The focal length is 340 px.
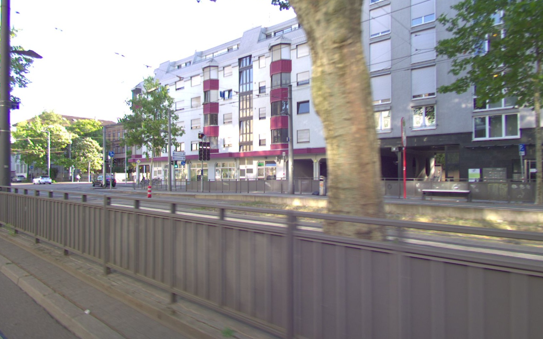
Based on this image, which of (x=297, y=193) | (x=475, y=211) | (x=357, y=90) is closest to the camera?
(x=357, y=90)

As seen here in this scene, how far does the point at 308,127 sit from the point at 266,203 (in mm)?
16868

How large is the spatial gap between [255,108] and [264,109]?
137 centimetres

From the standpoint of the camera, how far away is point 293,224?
10.6 m

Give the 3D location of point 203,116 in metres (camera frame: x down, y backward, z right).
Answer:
(-6.36, -40.71, -8.36)

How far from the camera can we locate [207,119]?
40.4 metres

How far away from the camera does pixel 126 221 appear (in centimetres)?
906

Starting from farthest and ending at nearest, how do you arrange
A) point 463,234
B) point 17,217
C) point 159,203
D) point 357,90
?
point 159,203 → point 463,234 → point 17,217 → point 357,90

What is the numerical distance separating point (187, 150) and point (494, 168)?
33.2 meters

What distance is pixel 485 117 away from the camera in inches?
935

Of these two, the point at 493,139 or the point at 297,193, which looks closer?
the point at 297,193

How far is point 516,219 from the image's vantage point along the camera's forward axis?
1070 cm

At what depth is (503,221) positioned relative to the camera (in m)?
10.9

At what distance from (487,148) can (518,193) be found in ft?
34.5

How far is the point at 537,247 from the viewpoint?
7.29 meters

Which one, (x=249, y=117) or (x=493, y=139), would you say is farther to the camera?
(x=249, y=117)

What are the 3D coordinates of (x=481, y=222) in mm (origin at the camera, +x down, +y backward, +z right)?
(1666, -11171, 6770)

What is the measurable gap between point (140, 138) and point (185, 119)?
17.3 m

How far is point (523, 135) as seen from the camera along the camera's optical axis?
73.6 ft

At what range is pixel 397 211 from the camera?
12.9 meters

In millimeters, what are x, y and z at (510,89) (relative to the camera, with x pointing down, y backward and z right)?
(-3043, -13490, 9298)

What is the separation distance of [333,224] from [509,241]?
175 inches

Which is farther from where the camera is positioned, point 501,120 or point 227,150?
point 227,150
